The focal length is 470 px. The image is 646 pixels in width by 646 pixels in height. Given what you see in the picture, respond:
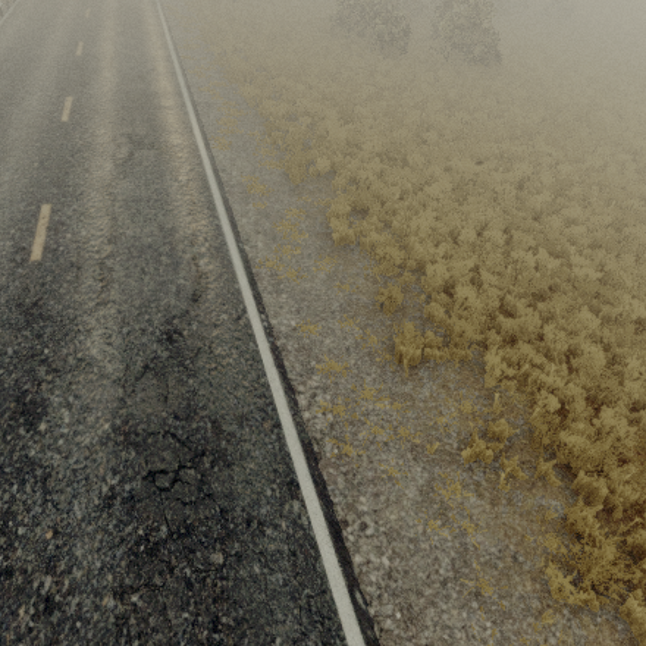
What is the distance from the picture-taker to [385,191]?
12.1 metres

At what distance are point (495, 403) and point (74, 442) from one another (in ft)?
19.9

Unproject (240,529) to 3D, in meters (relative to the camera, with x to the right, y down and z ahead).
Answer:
(-0.96, 2.47, 5.88)

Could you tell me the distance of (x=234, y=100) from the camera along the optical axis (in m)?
17.8

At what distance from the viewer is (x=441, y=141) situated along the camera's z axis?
15355 millimetres

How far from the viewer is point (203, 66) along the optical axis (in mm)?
20383

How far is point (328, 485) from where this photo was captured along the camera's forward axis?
21.2ft

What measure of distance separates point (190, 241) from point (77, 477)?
18.1ft

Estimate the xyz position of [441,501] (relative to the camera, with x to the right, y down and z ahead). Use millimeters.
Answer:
(1630, 2411, 6305)

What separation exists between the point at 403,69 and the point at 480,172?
10.6 meters

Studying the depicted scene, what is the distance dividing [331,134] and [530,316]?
953 centimetres

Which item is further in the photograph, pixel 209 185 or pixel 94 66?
pixel 94 66

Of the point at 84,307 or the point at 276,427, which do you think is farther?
the point at 84,307

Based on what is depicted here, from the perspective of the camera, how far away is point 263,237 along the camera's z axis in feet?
36.1

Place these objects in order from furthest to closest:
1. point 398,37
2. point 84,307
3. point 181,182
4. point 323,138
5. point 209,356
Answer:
point 398,37, point 323,138, point 181,182, point 84,307, point 209,356

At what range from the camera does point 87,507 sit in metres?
6.06

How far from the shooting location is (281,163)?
13.8 meters

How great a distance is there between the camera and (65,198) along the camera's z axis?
11429 mm

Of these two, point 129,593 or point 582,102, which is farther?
point 582,102

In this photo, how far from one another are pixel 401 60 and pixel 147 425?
860 inches

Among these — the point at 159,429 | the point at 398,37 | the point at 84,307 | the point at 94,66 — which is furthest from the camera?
the point at 398,37

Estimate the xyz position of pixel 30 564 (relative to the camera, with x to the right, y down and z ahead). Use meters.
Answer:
(-3.14, 2.61, 5.59)

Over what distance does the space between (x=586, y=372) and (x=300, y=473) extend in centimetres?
504
